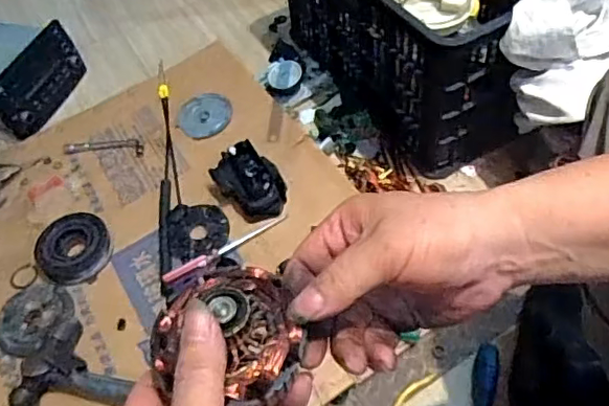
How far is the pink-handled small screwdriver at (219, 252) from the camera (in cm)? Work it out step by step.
Edge pixels: (161, 281), (285, 218)
Actual size across the line of sight ≈ 20.2 cm
Apparent size = √((285 − 161)² + (281 − 218)²) = 139 px
Focal length ≈ 580 px
Depth = focal length × actual size / apparent size = 580 × 20.2 / 139 = 84.3 cm
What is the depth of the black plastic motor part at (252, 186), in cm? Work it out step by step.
Edge pixels: (221, 153), (281, 212)
Actual size across the line of sight ≈ 13.2 cm
Apparent size = √((281 − 221)² + (212 − 153)²) = 84 px
Depth = focal length × actual size / apparent size = 580 × 13.2 / 84 = 91.1 cm
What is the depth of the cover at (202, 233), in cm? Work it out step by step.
Edge pixels: (167, 233), (229, 233)
Actual size across the line of sight ≈ 9.4 cm
Apparent size = 229 − 167 = 62 px
Depth = focal length × actual size / apparent size = 580 × 9.4 / 62 = 87.9 cm
